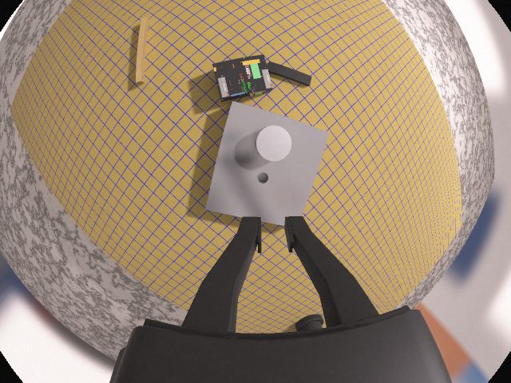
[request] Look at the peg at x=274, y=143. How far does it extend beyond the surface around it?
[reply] 0.020 metres.
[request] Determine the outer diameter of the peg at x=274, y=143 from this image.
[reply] 0.052 metres.
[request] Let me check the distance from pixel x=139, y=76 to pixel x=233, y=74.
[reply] 0.163 metres.
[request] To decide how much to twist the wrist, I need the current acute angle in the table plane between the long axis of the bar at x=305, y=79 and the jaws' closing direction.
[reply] 15°.
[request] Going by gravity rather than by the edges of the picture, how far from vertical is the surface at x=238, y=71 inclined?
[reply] 90°.
